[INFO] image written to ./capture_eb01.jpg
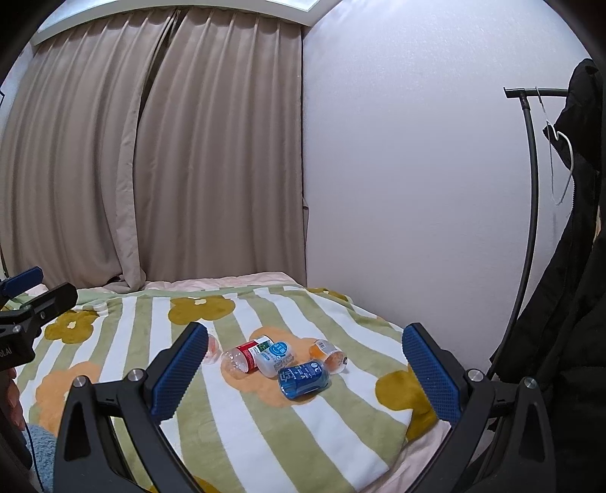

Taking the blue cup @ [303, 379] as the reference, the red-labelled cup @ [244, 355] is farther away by 0.082 meters.
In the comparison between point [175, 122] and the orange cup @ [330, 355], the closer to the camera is the orange cup @ [330, 355].
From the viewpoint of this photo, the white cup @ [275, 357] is 0.462 meters away.
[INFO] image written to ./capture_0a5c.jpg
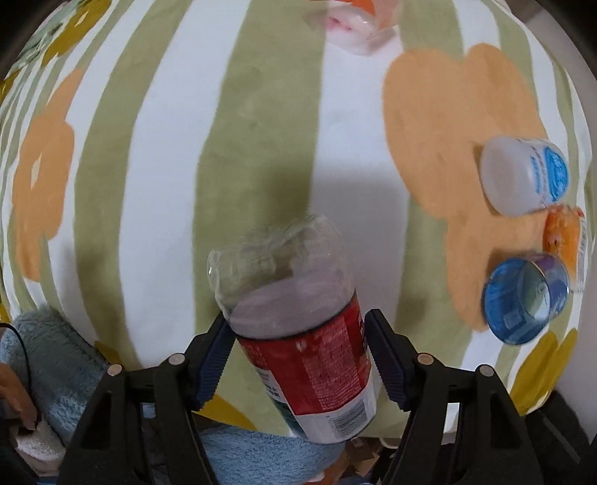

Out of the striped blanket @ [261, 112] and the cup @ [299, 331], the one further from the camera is the striped blanket.
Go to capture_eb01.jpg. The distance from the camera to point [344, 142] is 0.962 meters.
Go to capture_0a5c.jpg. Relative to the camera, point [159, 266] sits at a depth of 0.117 meters.
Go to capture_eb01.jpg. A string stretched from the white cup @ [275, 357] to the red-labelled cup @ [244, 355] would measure 0.070 meters.
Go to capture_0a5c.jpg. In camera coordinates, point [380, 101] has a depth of 0.107 meters.
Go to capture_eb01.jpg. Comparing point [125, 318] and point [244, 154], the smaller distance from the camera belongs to point [125, 318].
